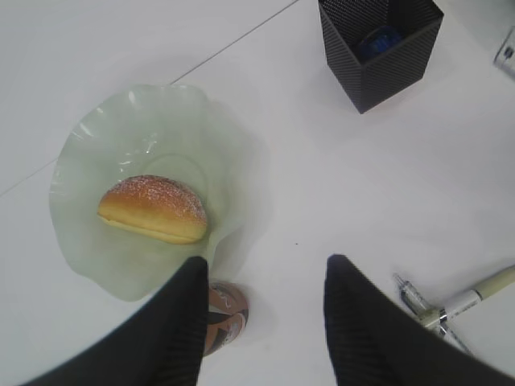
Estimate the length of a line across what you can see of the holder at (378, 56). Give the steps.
Real size ≈ 9.6 cm
Edge pixels: (326, 56), (430, 56)
Size in pixels = 430 - 326 = 104 px
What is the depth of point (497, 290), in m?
0.34
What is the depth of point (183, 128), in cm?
43.7
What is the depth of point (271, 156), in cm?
42.6
